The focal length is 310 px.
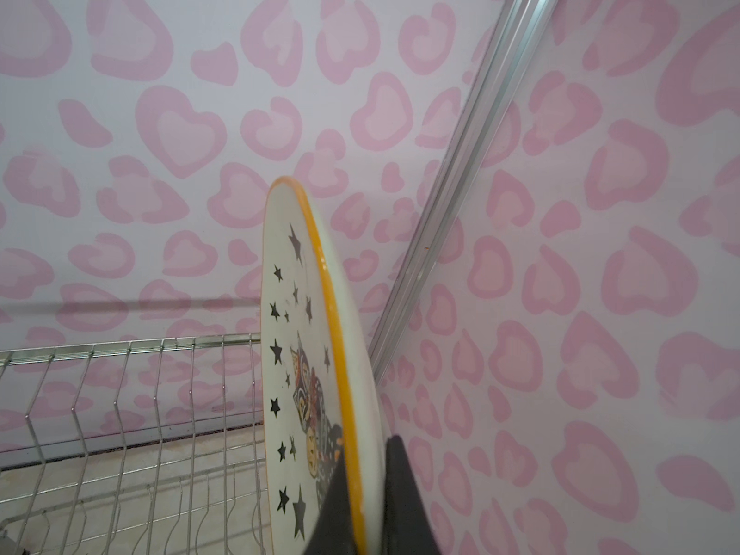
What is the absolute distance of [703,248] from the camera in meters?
0.208

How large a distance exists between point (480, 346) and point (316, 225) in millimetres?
349

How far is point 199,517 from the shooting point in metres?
0.444

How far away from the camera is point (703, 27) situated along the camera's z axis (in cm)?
20.7

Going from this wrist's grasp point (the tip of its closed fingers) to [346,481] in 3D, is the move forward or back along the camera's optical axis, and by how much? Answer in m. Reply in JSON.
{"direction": "back", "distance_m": 0.030}

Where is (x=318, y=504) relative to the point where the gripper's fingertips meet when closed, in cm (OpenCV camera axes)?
(-2.0, 3.6, 3.3)

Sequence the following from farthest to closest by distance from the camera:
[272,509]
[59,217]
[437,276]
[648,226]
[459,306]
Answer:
[437,276] → [459,306] → [59,217] → [648,226] → [272,509]

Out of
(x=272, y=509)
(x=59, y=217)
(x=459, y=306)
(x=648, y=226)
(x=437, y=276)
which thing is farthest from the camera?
(x=437, y=276)

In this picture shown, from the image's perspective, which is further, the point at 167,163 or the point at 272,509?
the point at 167,163

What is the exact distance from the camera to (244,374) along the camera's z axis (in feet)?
1.717

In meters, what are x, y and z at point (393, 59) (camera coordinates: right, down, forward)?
(0.023, -0.203, 0.310)

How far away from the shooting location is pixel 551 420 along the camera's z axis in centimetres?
30.3

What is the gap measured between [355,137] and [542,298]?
0.827 ft

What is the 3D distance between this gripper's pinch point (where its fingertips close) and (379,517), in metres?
0.032

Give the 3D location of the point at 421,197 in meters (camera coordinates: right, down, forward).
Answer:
(0.069, -0.101, 0.418)

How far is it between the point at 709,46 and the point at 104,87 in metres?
0.447

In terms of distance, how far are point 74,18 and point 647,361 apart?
49.3cm

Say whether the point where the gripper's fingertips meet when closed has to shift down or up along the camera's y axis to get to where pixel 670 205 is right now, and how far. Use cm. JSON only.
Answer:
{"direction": "up", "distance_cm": 9.9}

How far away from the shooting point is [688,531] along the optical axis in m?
0.214

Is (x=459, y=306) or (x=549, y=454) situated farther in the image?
(x=459, y=306)

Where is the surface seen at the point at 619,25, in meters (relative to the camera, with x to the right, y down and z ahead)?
(0.199, -0.189, 0.249)

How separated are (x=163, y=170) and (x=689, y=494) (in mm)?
497

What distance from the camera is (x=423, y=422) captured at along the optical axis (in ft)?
1.609

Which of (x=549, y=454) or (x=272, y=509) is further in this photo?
(x=549, y=454)

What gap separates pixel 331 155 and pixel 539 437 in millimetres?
355

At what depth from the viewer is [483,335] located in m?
0.379

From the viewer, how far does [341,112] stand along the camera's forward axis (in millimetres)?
324
